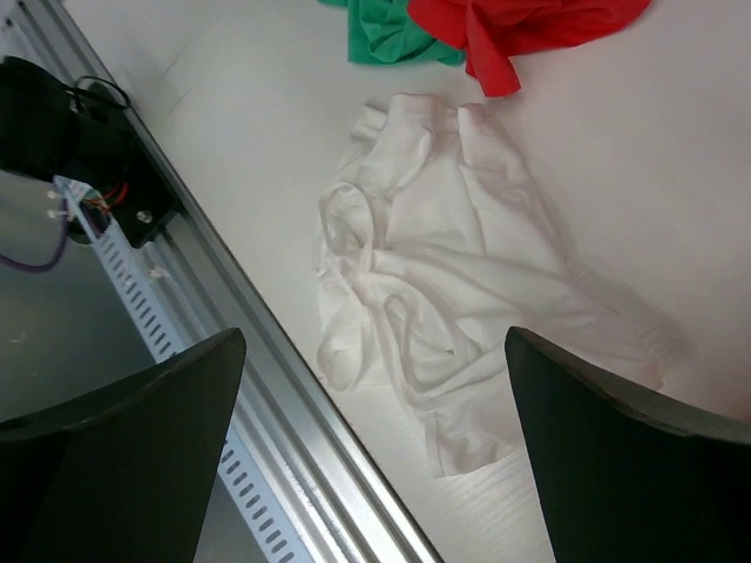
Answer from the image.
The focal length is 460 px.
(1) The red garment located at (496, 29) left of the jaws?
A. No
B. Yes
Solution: A
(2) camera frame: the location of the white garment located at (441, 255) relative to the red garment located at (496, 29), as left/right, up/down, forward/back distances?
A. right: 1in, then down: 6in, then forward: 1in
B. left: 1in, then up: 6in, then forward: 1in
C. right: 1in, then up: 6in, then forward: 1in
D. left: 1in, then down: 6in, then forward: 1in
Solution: D
